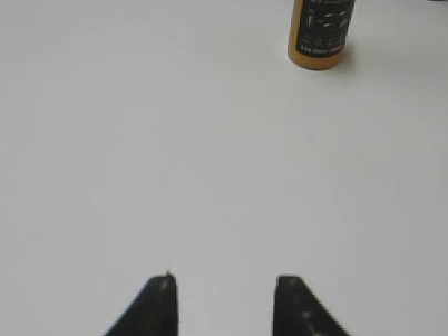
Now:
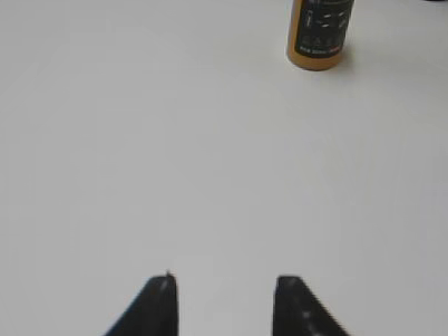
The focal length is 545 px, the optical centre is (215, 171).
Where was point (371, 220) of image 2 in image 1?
[372, 220]
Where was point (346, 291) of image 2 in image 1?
[346, 292]
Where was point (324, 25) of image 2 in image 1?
[325, 24]
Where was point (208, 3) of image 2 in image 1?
[209, 2]
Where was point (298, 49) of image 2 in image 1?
[299, 49]
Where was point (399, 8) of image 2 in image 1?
[400, 7]
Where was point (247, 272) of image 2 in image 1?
[248, 273]
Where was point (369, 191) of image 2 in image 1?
[370, 191]
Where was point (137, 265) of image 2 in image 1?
[137, 265]
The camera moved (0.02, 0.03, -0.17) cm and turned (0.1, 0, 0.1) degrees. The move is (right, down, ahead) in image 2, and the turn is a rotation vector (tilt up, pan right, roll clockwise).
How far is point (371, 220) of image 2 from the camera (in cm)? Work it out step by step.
Same point in image 1: (372, 220)
Lens distortion: small
Without the rotation = (372, 220) rotated by (-0.1, 0, -0.1) degrees = (372, 221)
Shift in x = 372 - 371 = 1 px, too small to triangulate
Estimated depth ~ 40.9 cm
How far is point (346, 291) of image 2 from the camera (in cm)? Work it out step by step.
Same point in image 1: (346, 292)
Lens distortion: small
Without the rotation = (346, 292) rotated by (-0.1, 0, -0.1) degrees = (346, 293)
Shift in y = 293 - 291 = 2 px, too small to triangulate
Estimated depth ~ 37.3 cm
